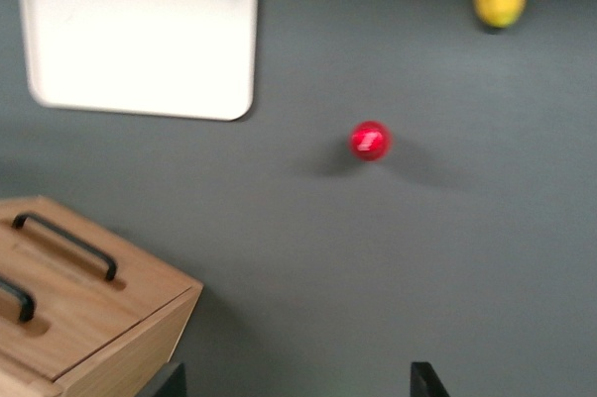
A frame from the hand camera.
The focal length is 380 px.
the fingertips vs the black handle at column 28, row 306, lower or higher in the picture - lower
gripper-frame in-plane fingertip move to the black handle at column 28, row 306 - 12.1 inches to the left, 2.1 inches down
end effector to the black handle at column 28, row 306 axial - 9.9 inches
